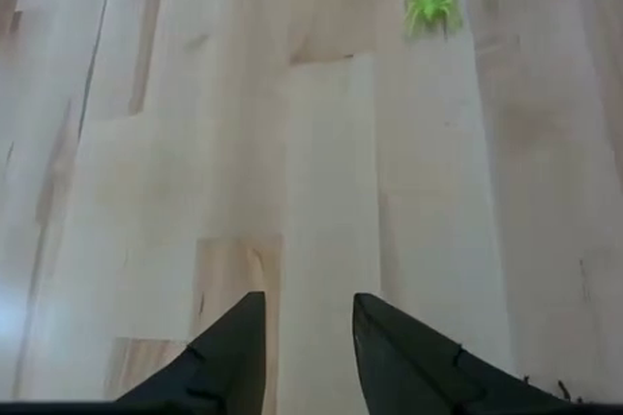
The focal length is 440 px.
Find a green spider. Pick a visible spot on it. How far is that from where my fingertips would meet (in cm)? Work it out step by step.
Where the fingertips would meet: pixel (311, 312), depth ≈ 11.0 cm
Green spider: pixel (430, 14), depth ≈ 21.0 cm
Ahead = object depth - fingertip depth = 21.0 - 11.0 = 10.0 cm
Right of the fingertips ≈ 6.7 cm
Down from the fingertips ≈ -12.6 cm
Straight-line distance = sqrt(ahead^2 + right^2 + down^2) = sqrt(10.0^2 + 6.7^2 + (-12.6)^2) = 17.4 cm
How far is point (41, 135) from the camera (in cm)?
27.6
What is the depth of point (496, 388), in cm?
6.1
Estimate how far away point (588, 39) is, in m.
0.182
